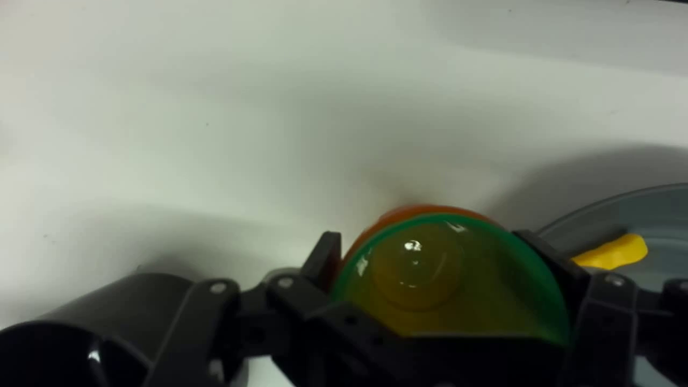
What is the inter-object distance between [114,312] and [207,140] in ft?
0.332

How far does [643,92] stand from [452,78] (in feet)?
0.324

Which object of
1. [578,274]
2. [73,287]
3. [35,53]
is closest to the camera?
[578,274]

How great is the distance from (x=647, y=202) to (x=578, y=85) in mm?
69

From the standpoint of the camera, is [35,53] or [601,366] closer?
[601,366]

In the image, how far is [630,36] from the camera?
20.3 centimetres

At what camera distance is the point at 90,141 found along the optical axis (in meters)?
0.232

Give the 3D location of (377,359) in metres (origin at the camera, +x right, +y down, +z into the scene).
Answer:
(0.006, 0.033, 0.079)

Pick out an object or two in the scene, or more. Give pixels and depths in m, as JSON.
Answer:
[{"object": "green cup", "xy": [451, 293], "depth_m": 0.192}]

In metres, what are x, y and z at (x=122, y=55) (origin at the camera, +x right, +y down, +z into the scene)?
(-0.126, -0.079, 0.223)

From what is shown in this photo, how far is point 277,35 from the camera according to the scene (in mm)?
216

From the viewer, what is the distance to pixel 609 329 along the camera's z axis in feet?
0.290

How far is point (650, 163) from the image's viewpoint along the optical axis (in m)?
0.211

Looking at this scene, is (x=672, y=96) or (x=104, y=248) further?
(x=104, y=248)

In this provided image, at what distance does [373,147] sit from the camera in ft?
0.725

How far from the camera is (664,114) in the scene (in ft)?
0.680

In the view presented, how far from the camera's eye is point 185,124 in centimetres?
22.7

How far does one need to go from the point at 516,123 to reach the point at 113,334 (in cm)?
21.5
